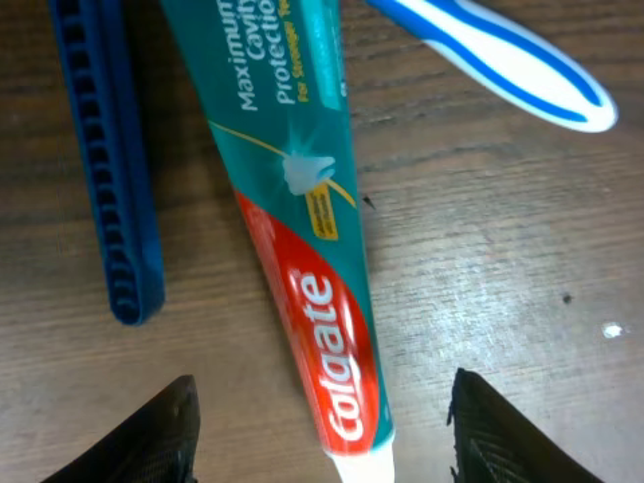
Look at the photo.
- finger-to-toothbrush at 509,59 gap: 9 cm
